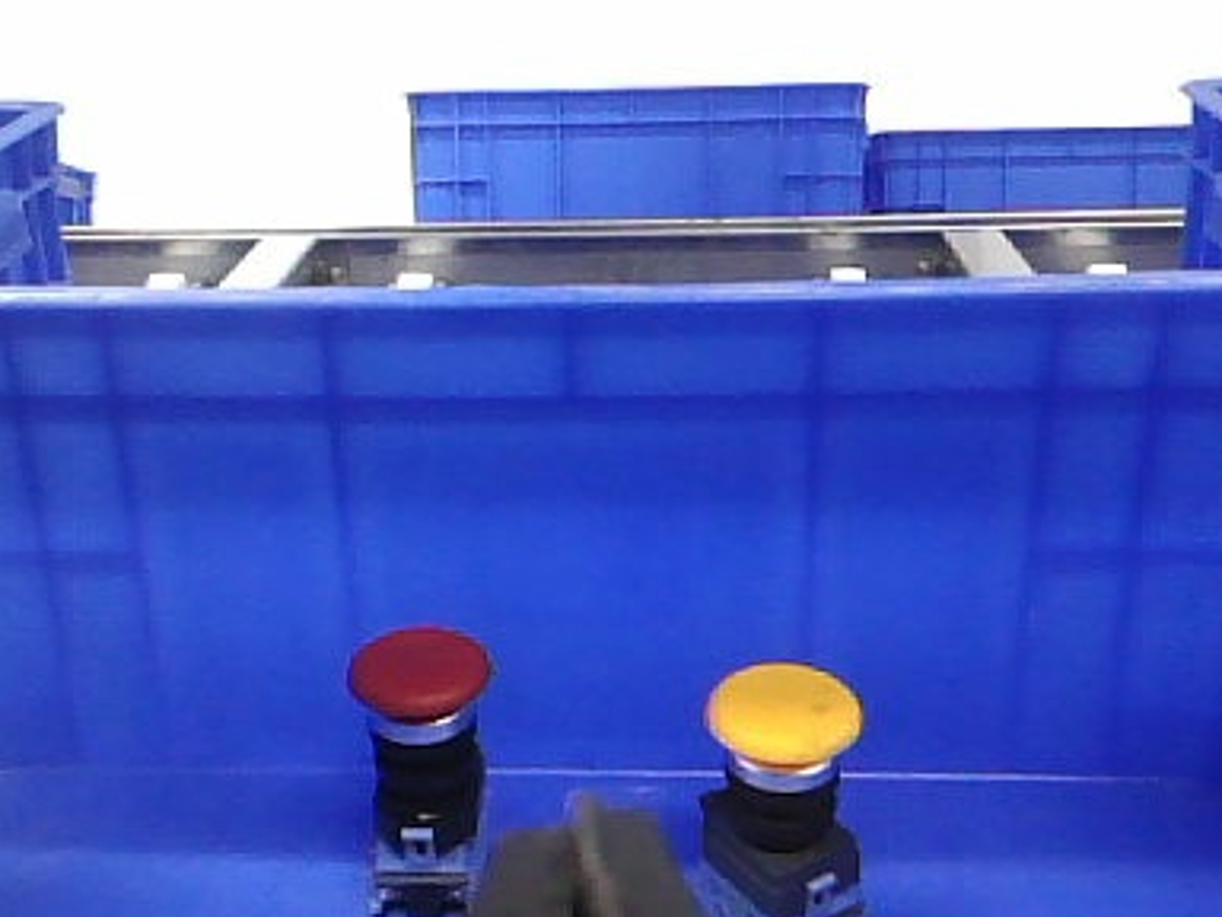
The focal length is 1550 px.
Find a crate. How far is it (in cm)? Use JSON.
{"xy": [688, 151], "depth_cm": 130.9}
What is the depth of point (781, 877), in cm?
38.2
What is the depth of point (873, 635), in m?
0.458
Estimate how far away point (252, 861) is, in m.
0.450
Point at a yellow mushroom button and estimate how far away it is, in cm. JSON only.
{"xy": [781, 714], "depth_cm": 38.1}
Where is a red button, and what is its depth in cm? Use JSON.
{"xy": [418, 673], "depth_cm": 40.3}
